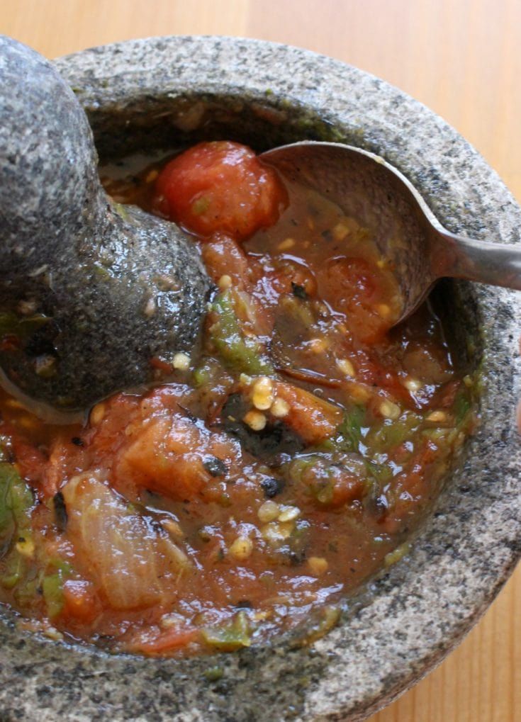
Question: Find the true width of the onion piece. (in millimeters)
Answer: I'd say 16 mm.

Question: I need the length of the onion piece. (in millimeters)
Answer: Roughly 29 mm.

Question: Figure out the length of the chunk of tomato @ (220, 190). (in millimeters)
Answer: Maybe 27 mm.

